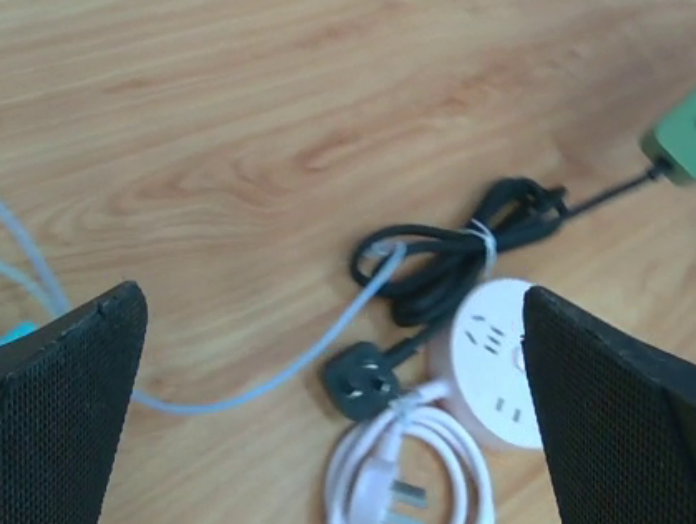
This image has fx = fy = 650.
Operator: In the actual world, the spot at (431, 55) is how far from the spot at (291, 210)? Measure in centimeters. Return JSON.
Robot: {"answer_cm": 17.9}
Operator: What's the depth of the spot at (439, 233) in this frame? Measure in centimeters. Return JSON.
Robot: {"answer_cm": 39.9}
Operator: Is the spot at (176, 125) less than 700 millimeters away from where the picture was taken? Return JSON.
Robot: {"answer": true}
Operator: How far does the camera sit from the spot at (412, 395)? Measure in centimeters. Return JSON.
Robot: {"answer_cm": 36.6}
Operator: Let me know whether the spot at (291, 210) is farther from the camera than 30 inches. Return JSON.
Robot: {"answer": false}
